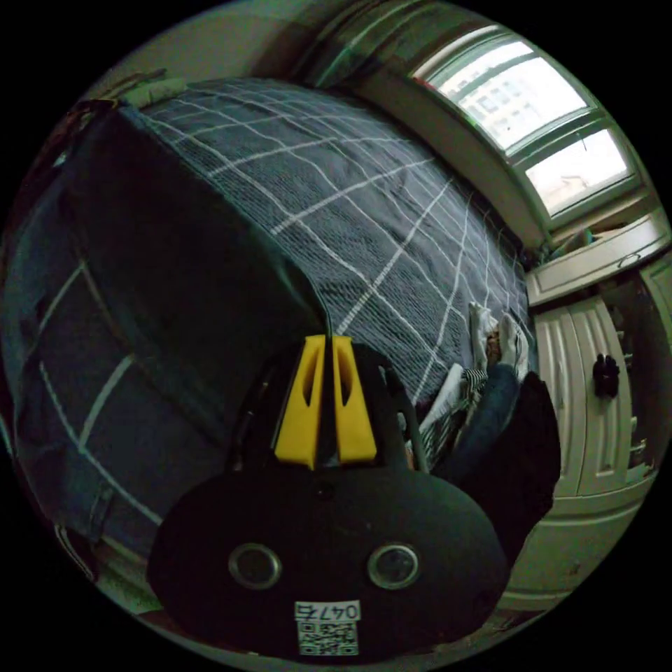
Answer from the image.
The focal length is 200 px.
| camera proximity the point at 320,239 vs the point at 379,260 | the point at 320,239 |
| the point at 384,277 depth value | 0.40 m |
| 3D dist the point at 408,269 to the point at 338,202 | 0.23 m |
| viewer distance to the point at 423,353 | 0.40 m |
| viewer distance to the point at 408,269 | 0.44 m |
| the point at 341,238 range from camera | 0.37 m |
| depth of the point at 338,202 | 0.40 m |
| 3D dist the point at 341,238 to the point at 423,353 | 0.30 m |
